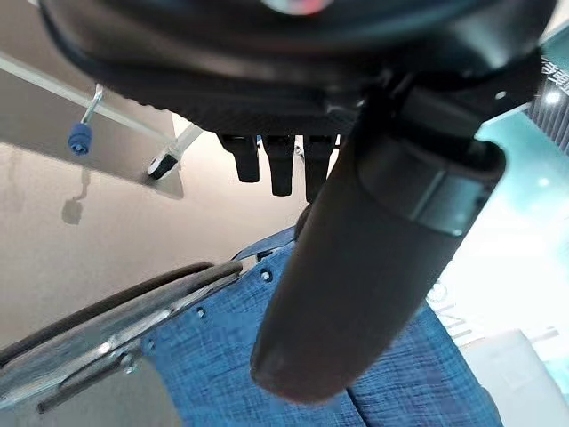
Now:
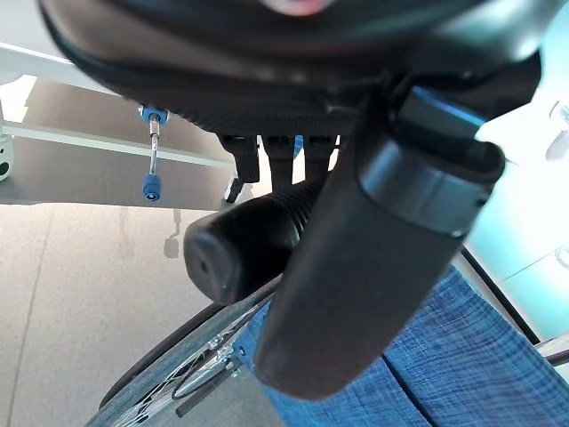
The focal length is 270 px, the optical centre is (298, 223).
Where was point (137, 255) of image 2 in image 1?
[25, 211]
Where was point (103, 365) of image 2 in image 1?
out of view
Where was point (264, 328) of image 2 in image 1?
on the gripper
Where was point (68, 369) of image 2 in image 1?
out of view
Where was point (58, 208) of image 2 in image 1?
out of view
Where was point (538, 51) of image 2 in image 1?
on the gripper
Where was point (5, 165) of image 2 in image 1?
out of view
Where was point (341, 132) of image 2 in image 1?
on the gripper
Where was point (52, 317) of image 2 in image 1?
out of view
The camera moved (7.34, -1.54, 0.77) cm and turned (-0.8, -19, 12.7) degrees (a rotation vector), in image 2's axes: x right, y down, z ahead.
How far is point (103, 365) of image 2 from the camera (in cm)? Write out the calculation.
Match in image 1: out of view, so can't triangulate
Depth ≈ 56.1 cm
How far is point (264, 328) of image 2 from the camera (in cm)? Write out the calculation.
Match in image 1: it moves with the camera, so can't triangulate
Depth ≈ 6.9 cm
